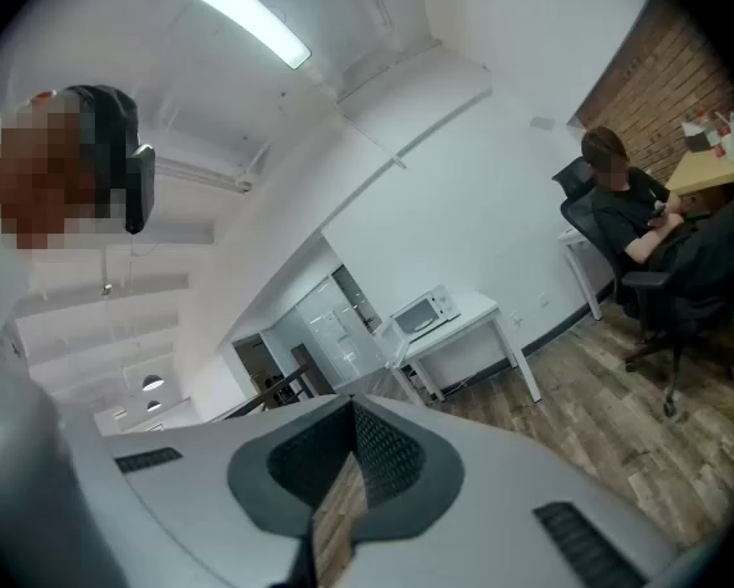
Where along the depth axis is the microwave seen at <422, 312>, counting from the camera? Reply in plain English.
The estimated depth of the microwave seen at <422, 312> from the camera is 1.42 m.
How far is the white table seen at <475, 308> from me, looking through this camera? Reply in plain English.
In camera coordinates, the white table seen at <475, 308> has a depth of 1.20 m.
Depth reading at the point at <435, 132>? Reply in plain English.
In this image, the depth of the point at <435, 132> is roughly 1.50 m.
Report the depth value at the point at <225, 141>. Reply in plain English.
The point at <225, 141> lies at roughly 1.56 m from the camera.
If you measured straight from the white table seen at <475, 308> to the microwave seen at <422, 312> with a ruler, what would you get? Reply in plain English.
Between the white table seen at <475, 308> and the microwave seen at <422, 312>, the distance is 0.37 m.
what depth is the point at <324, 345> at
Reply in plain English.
Measured from the camera, the point at <324, 345> is 4.73 m away.
